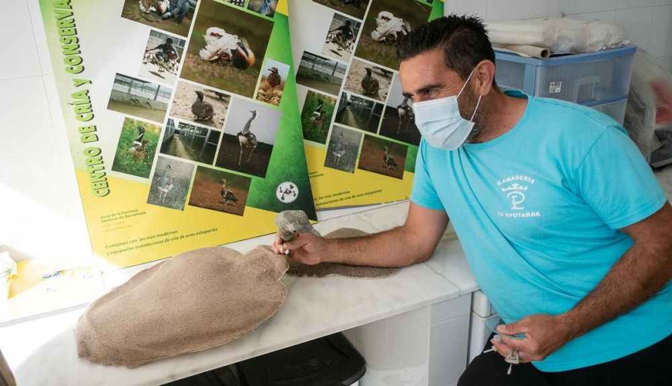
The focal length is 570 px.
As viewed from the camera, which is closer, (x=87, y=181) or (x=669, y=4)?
(x=87, y=181)

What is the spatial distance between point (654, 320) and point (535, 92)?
769 millimetres

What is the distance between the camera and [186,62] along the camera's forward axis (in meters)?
1.57

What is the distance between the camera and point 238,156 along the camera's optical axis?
5.55ft

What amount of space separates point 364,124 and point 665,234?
96cm

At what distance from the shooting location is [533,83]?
5.69 feet

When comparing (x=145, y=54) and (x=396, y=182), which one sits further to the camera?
(x=396, y=182)

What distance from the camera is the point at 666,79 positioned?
6.86ft

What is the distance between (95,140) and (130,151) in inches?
3.8

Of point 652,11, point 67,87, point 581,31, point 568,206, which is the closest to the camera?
point 568,206

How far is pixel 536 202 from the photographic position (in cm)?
124

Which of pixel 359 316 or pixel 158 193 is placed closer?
pixel 359 316

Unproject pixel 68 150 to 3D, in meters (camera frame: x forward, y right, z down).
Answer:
(1.52, -0.72, -0.11)

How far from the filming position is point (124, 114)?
5.04ft

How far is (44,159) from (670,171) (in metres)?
2.15

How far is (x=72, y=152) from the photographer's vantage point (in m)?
1.50

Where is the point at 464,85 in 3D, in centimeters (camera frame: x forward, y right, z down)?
(127, 29, -24)

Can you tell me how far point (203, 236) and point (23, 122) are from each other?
560 millimetres

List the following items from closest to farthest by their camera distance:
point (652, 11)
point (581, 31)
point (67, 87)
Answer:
point (67, 87) → point (581, 31) → point (652, 11)

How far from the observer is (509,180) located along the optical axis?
1.28 m

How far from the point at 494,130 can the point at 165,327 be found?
33.4 inches

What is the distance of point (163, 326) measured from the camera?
47.0 inches

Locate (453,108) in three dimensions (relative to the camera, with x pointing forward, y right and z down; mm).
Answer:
(1268, 263, -188)
